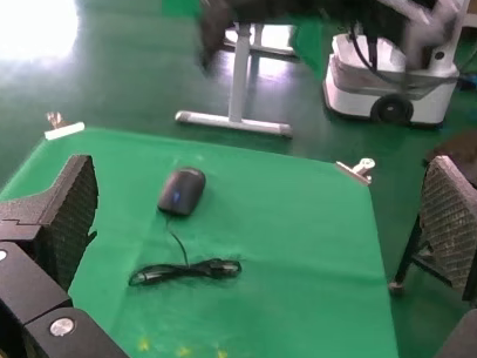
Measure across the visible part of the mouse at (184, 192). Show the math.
Actual span ≈ 5.1 cm
Opposite edges: (164, 184), (199, 198)
Span in pixels = sqrt((199 - 164)^2 + (198 - 184)^2) = 38 px
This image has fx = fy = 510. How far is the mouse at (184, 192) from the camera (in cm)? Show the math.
Depth = focal length * actual span / span in pixels = 510 * 5.1 / 38 = 68.4 cm
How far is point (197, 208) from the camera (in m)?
0.683
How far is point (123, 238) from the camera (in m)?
0.635
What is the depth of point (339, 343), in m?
0.532
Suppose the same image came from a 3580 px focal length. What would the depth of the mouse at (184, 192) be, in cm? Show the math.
Depth = focal length * actual span / span in pixels = 3580 * 5.1 / 38 = 480.5 cm
